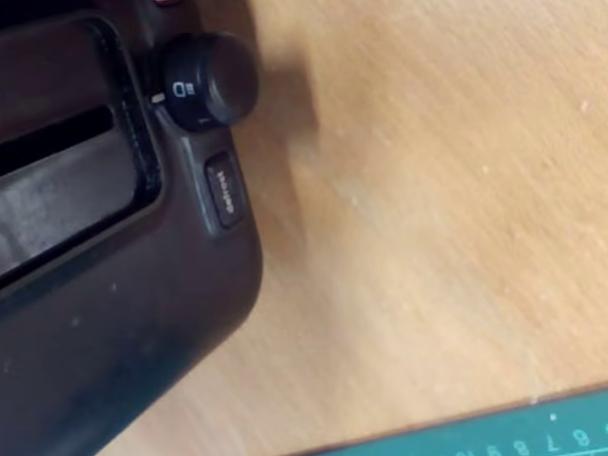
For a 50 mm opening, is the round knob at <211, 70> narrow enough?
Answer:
yes
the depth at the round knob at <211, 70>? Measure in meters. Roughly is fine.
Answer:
0.27
